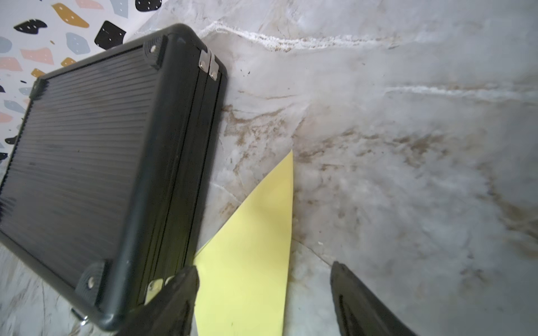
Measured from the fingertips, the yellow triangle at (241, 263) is 6 centimetres away.
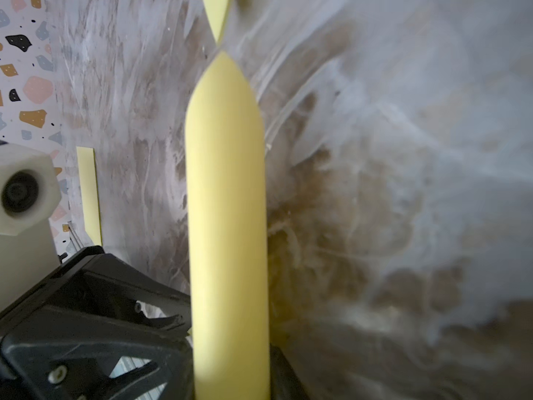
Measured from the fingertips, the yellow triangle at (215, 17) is 12 centimetres away.
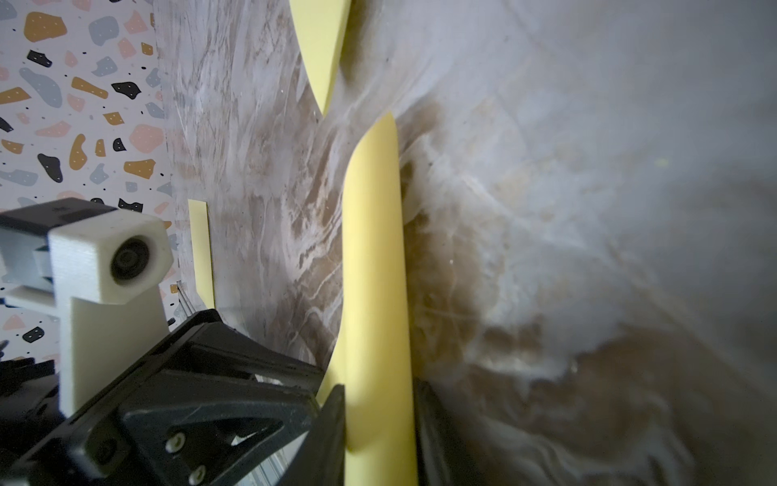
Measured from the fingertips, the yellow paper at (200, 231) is 38 centimetres away.
